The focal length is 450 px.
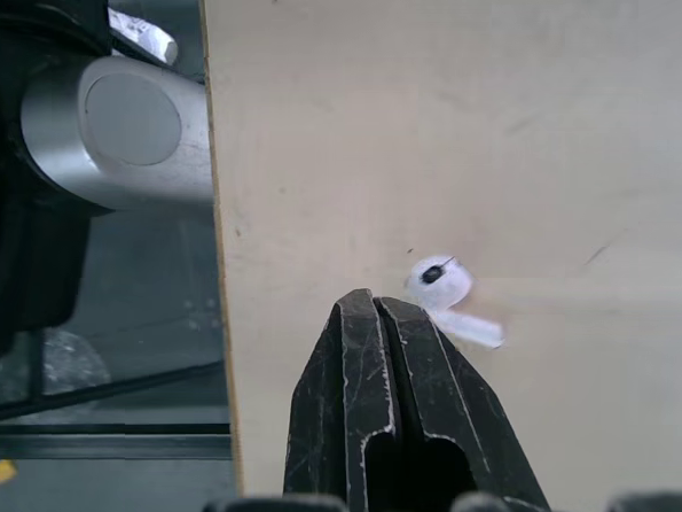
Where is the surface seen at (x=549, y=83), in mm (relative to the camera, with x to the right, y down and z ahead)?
(59, -49, 125)

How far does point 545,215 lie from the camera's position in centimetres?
12.6

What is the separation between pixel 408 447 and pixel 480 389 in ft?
0.05

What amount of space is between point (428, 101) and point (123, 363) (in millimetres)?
891

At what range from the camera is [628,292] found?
0.12 meters

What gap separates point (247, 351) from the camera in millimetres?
133

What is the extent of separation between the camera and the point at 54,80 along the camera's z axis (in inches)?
9.75

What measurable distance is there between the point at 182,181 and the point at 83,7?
116 mm

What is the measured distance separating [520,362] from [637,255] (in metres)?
0.04

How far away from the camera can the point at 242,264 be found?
5.20 inches

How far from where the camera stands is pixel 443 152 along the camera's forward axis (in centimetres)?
13.1

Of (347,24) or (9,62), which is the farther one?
(9,62)

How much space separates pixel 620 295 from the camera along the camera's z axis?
122 millimetres

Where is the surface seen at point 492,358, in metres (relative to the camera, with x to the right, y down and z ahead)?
(0.044, 0.030, 0.129)

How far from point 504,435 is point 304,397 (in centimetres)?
2.9

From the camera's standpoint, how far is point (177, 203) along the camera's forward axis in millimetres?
295

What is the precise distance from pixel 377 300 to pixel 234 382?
0.06m

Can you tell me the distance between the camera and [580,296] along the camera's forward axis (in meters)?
0.12

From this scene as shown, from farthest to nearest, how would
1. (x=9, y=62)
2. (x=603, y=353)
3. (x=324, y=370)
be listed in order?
(x=9, y=62)
(x=603, y=353)
(x=324, y=370)

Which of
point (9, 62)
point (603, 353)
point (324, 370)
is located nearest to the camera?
point (324, 370)

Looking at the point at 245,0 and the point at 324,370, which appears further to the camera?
the point at 245,0

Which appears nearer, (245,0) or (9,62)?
(245,0)

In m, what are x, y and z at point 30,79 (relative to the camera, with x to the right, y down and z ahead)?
(-0.174, -0.099, 0.252)
